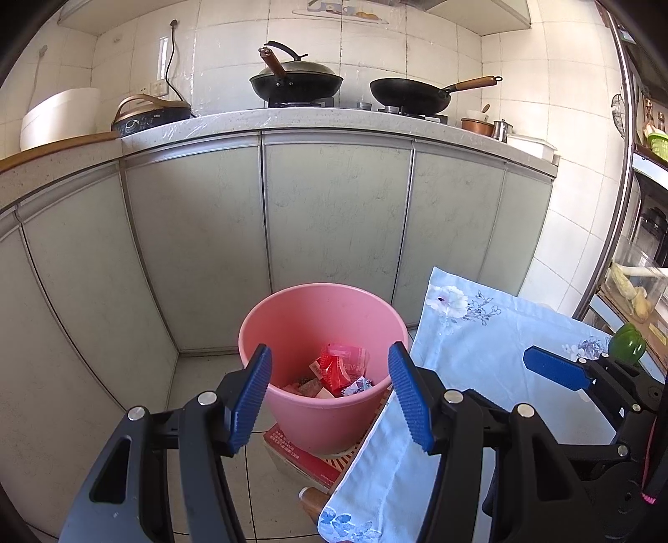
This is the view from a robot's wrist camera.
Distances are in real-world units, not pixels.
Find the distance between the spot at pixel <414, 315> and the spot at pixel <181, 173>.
0.917 m or so.
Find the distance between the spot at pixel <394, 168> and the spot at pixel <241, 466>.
0.926 m or so.
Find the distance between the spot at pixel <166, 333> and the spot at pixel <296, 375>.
0.564 m or so.
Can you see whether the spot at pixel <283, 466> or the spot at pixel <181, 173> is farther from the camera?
The spot at pixel <181, 173>, by depth.
